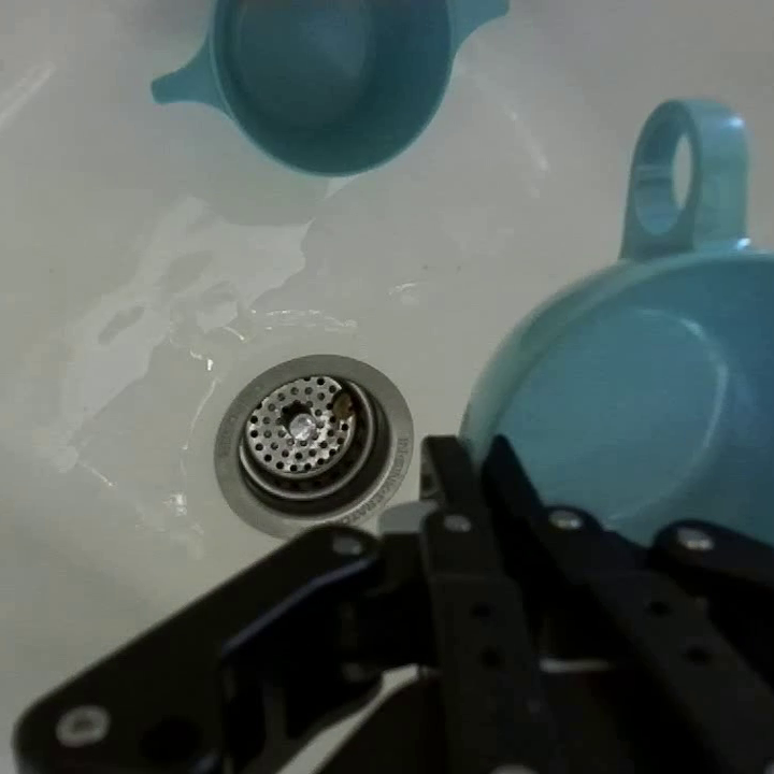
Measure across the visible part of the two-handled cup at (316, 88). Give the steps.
Real size: about 11.7 cm
Opposite edges: (152, 88), (446, 88)
Size in the image = 446 - 152 = 294 px
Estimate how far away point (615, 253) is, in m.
0.43
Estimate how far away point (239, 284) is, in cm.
39.2
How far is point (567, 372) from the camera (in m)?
0.18
